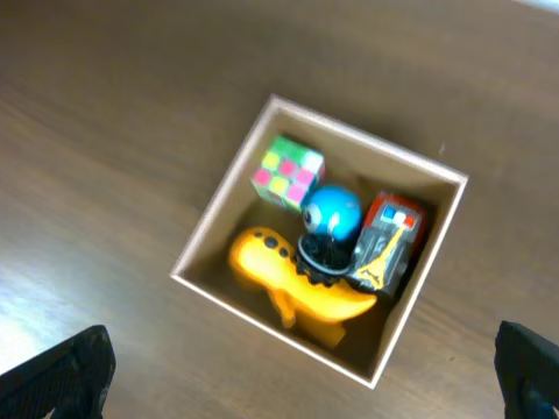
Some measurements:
Judging by eye, the blue ball is 36 cm from the camera.
The blue ball is approximately 5 cm in width.
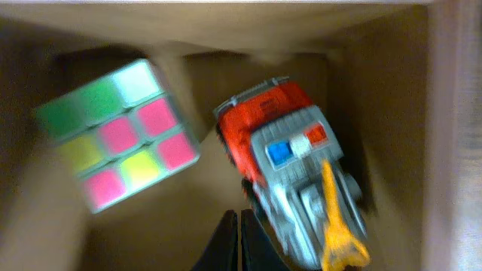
Judging by eye, the colourful cube at (117, 135) is 12 cm from the camera.
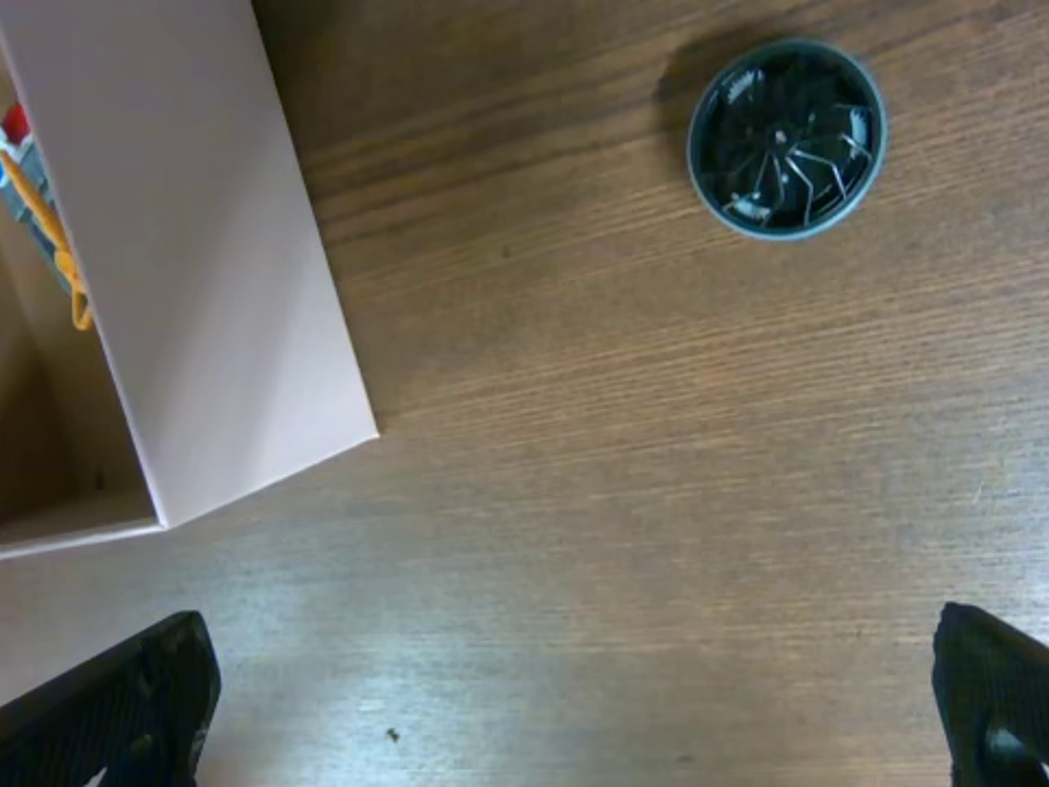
Judging by eye, the small black wheel is 19 cm from the camera.
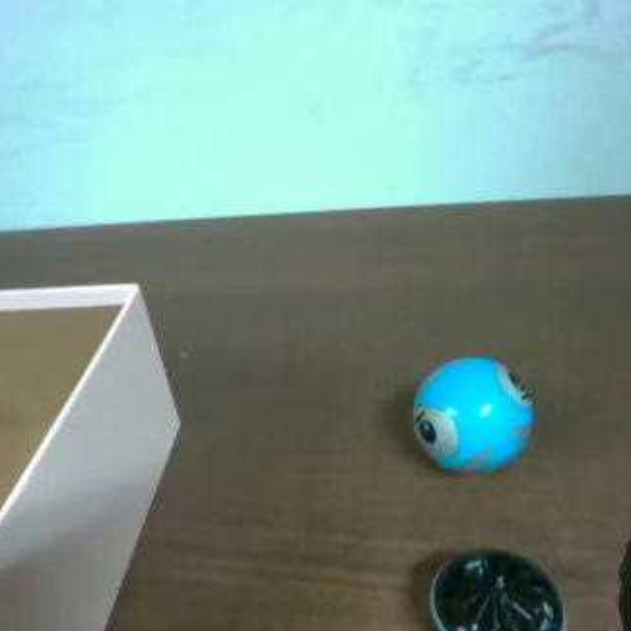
Judging by eye, the blue ball is 31 cm from the camera.
